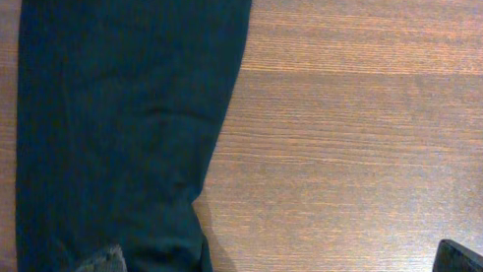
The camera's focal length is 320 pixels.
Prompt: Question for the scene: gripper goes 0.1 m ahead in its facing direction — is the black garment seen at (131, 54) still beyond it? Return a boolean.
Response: true

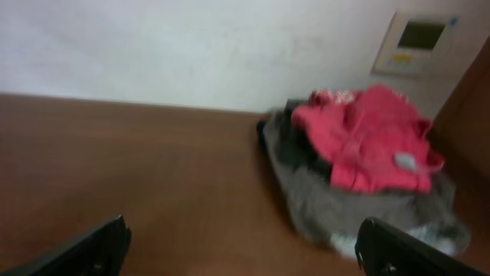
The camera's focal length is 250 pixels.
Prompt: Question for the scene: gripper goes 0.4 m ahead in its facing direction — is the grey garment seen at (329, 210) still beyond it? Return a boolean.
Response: false

